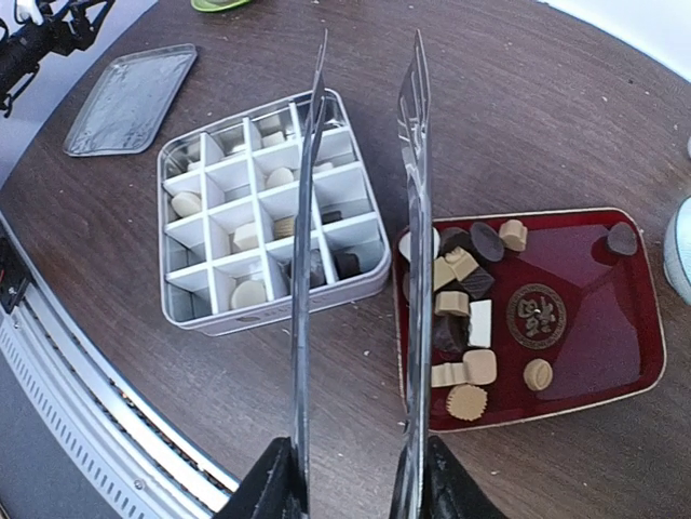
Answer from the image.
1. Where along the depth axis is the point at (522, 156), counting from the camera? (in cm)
32.7 centimeters
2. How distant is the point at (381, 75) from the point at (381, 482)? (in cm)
40.4 centimeters
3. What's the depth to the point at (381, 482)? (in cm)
25.3 centimeters
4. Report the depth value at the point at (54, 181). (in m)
0.405 meters
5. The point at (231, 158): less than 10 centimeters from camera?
nope
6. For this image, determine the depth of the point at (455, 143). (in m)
0.339 meters
